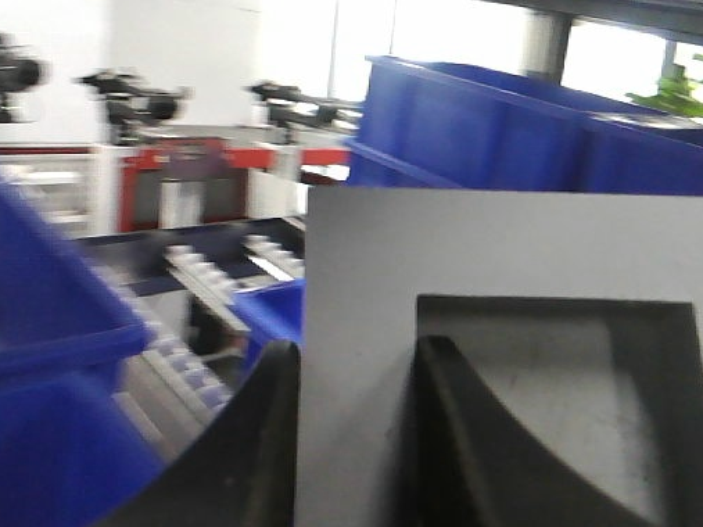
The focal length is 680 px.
Input: Between pixel [111, 268] and pixel [677, 168], which is further from where the shot was taken?
Output: Farther: pixel [111, 268]
Input: Depth difference? pixel [487, 101] vs. pixel [623, 312]. A rough figure will do.
Output: My estimate is 873 mm.
Input: How much distance separates the camera from pixel [509, 423]? A rough figure will do.
Output: Its depth is about 91 mm.
